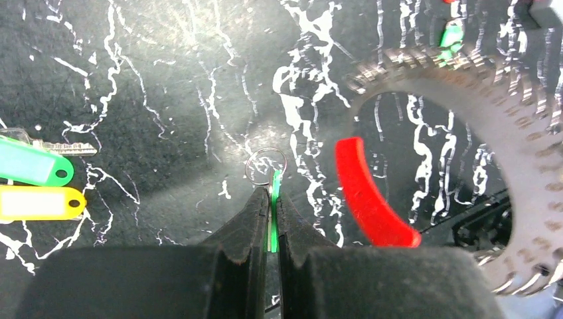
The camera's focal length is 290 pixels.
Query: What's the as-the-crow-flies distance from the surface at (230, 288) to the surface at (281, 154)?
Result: 19.5 centimeters
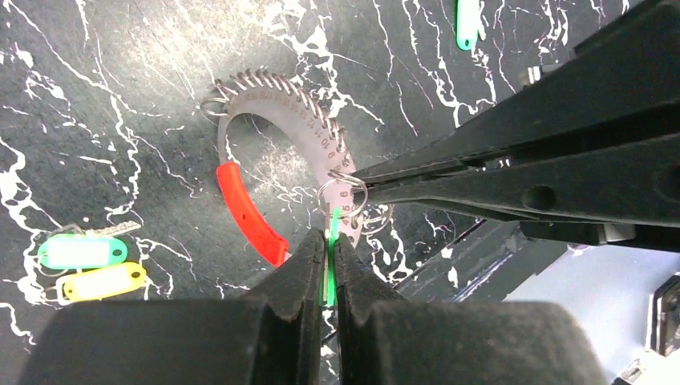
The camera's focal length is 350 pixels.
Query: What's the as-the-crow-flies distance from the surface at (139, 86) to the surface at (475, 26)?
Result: 28.3 centimeters
